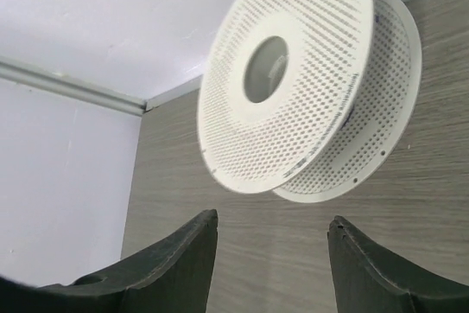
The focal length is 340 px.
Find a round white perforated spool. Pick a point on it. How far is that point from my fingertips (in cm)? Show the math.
Where the fingertips would meet: pixel (271, 222), depth ≈ 14.9 cm
Round white perforated spool: pixel (358, 150), depth ≈ 26.5 cm
Forward = object depth - fingertip depth = 26.5 - 14.9 = 11.6 cm
Right of the fingertips ≈ 6.6 cm
Down from the fingertips ≈ -4.2 cm
Total distance = √(forward² + right² + down²) = √(11.6² + 6.6² + (-4.2)²) = 14.0 cm
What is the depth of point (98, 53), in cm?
48.0
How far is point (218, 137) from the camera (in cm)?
30.7
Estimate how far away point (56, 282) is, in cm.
61.6
